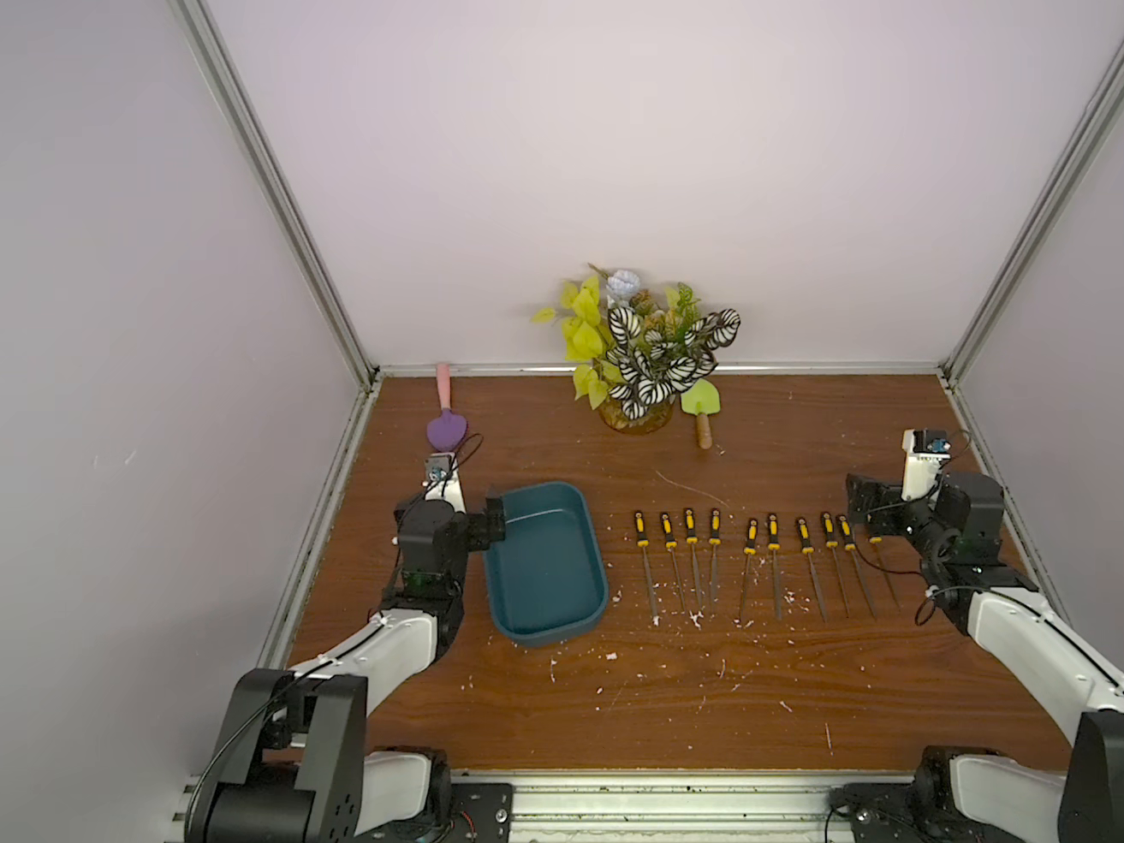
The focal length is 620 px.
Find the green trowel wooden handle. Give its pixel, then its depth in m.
(704, 400), 1.193 m
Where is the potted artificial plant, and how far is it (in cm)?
(632, 351), 90.1 cm
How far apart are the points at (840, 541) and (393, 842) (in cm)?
74.1
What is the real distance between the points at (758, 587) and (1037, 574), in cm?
47.0
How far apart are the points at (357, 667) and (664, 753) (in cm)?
46.2
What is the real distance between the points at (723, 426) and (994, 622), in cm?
61.6
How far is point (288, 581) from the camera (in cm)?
101.6
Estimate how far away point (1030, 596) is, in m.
0.596
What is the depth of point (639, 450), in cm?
112.0
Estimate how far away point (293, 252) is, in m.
1.021
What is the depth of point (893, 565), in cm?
96.8
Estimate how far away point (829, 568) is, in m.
0.961
